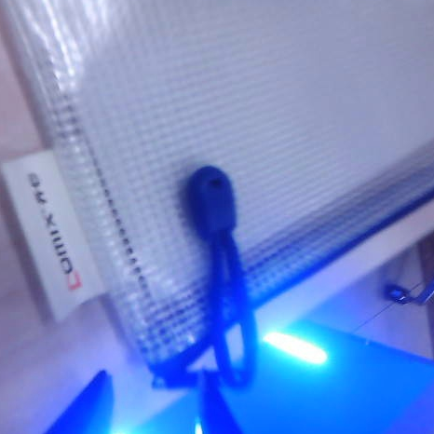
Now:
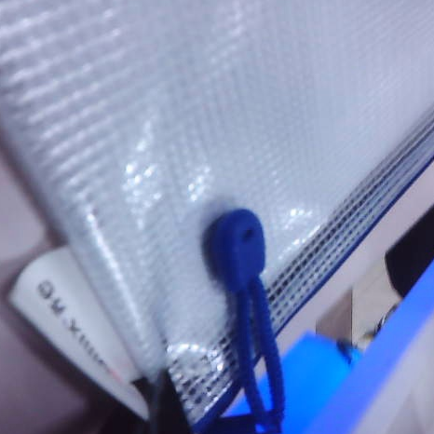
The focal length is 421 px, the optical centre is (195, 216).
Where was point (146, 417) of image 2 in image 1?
on the gripper
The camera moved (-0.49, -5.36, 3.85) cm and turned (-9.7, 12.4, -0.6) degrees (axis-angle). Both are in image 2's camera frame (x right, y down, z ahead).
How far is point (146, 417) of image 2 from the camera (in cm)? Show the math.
In image 1: it moves with the camera, so can't triangulate
Estimated depth: about 8.3 cm
